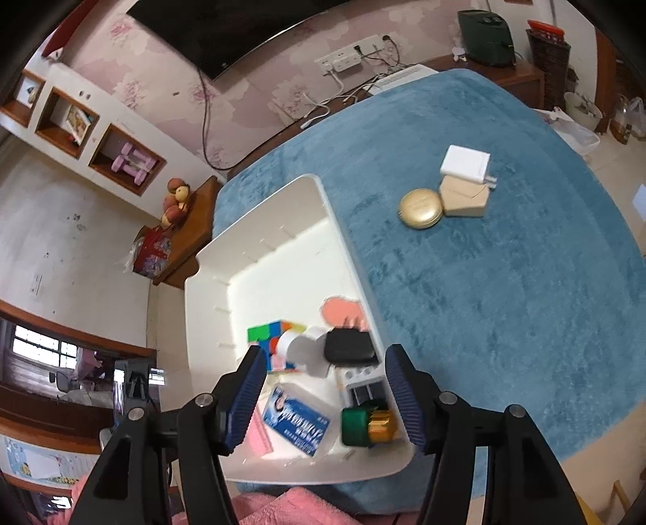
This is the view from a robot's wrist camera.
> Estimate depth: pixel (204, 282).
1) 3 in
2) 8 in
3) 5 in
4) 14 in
4) 14 in
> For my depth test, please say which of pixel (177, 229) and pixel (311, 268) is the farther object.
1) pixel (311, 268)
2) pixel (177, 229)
2) pixel (177, 229)
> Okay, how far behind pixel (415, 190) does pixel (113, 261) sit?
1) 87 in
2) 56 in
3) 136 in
2) 56 in
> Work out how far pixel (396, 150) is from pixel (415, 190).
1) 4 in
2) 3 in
1) 4 in
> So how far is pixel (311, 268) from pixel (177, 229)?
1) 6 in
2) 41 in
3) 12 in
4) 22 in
2) 41 in
